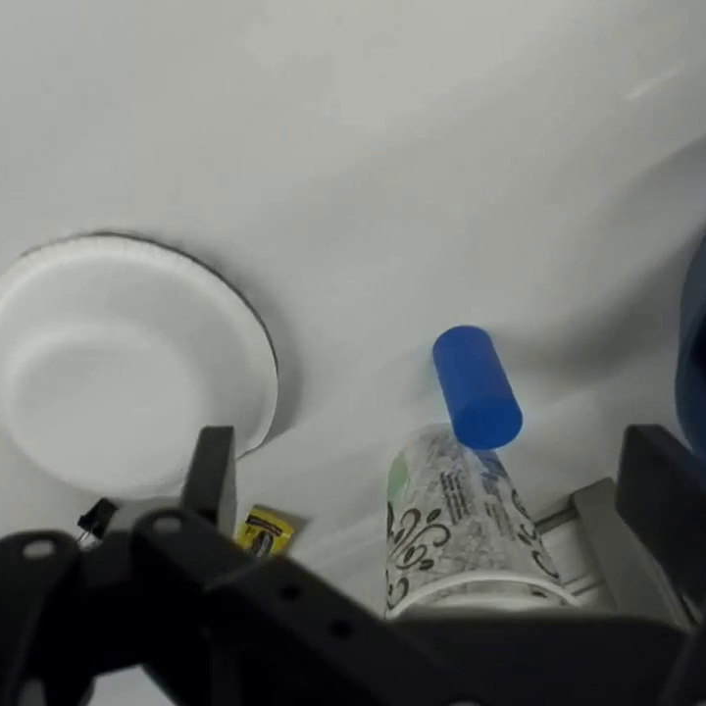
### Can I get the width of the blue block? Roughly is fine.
approx. 29 millimeters

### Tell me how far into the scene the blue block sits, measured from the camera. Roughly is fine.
approx. 306 millimeters

